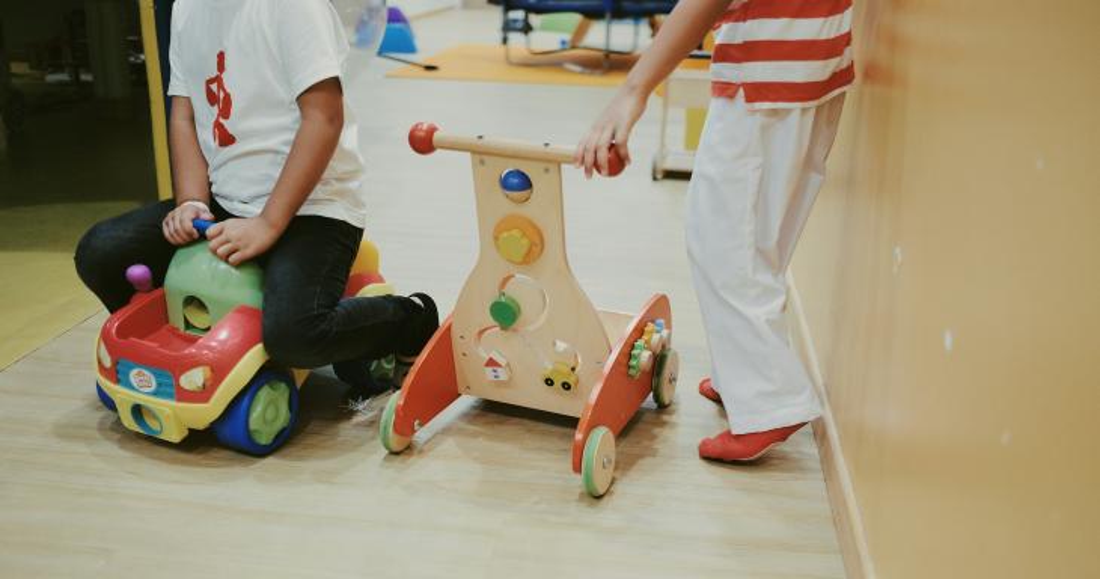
What is the direct line distance between the white pants seen at x=754, y=251 and the black pants seen at x=287, y=288? Reply in plain English. From the white pants seen at x=754, y=251 to the black pants seen at x=287, y=288 it is 2.1 ft.
Work out how far the black pants seen at x=287, y=288 is from the camera's viewpoint. Reply in plain English. The z-distance from the camera to the black pants seen at x=287, y=288 is 7.2 ft.
how far the red shoe seen at x=745, y=444 from the ride-on toy car seen at x=204, y=353
Reply in plain English. The Euclidean distance from the red shoe seen at x=745, y=444 to the ride-on toy car seen at x=204, y=353 measures 2.5 ft.
Tell me the distance between the camera and the ride-on toy car. Reply in plain English. The range from the camera to the ride-on toy car is 7.0 ft.
I want to know how far the red shoe seen at x=745, y=444 is from the camera. Reply in plain English. The red shoe seen at x=745, y=444 has a depth from the camera of 7.2 ft.
